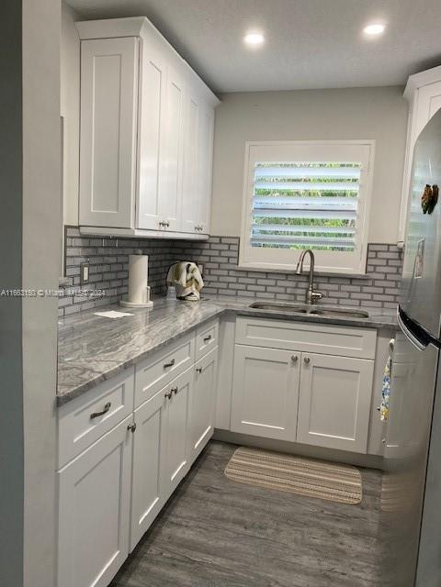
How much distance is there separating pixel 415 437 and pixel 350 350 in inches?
73.3

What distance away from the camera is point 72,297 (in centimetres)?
242

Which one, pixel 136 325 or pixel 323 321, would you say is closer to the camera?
pixel 136 325

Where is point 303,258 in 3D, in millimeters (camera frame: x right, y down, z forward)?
(614, -261, 3330)

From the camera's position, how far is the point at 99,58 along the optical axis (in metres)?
2.28

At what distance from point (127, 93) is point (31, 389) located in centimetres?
167

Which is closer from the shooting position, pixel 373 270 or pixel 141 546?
pixel 141 546

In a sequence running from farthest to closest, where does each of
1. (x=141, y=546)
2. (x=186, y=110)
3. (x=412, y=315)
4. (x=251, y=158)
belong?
1. (x=251, y=158)
2. (x=186, y=110)
3. (x=141, y=546)
4. (x=412, y=315)

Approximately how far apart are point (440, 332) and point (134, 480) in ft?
4.54

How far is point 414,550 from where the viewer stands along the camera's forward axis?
0.99m

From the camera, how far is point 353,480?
9.21ft

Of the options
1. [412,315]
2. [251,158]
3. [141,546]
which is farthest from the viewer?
[251,158]

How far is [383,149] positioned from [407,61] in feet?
2.01

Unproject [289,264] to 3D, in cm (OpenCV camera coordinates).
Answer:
(53, -22, 343)

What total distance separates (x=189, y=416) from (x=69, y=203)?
4.32ft

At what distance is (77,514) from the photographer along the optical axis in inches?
56.1

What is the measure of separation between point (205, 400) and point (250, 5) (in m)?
2.19

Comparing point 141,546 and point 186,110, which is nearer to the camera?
point 141,546

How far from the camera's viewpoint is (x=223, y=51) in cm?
271

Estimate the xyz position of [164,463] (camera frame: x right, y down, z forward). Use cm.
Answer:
(-27, 82, 217)

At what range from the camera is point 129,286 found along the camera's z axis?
2.78m

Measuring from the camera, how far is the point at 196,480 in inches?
105

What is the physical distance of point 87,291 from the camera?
2535 mm
